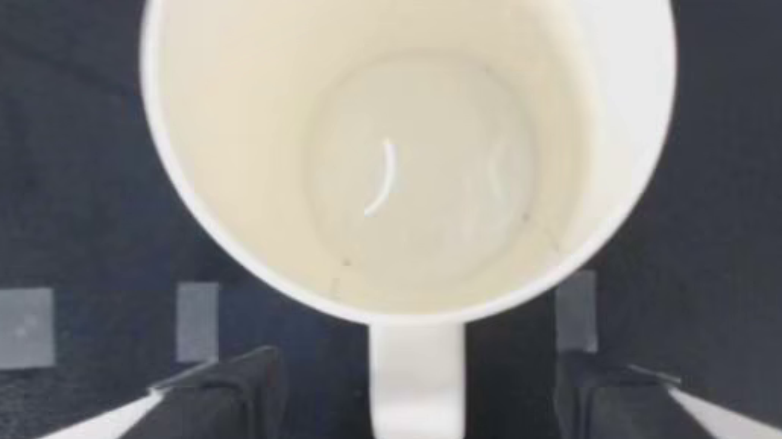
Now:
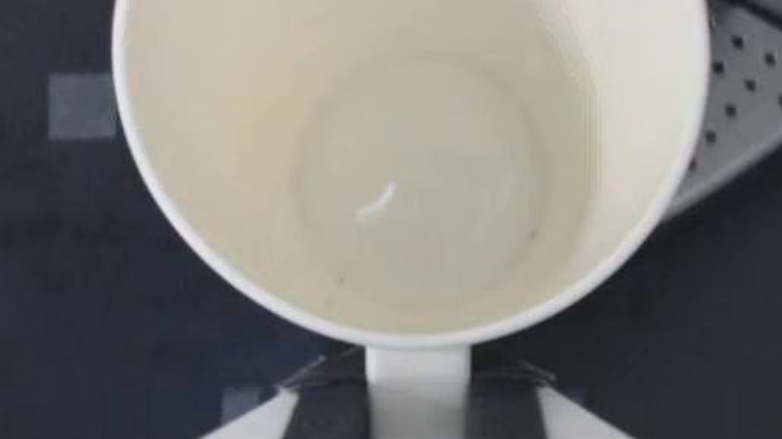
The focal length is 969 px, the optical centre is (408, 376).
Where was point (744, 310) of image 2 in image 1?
out of view
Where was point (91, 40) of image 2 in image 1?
out of view
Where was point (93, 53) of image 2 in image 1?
out of view
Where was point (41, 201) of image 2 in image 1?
out of view
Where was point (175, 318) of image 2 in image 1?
out of view
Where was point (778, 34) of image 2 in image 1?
out of view
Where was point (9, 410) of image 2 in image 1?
out of view
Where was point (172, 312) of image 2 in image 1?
out of view
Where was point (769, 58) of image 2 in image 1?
out of view
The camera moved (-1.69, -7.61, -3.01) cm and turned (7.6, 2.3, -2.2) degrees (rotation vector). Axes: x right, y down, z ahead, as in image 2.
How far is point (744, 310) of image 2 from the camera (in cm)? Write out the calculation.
Same point in image 1: out of view, so can't triangulate
Estimated depth ≈ 27.0 cm
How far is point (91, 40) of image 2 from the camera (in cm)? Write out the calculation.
Same point in image 1: out of view, so can't triangulate
Estimated depth ≈ 27.3 cm
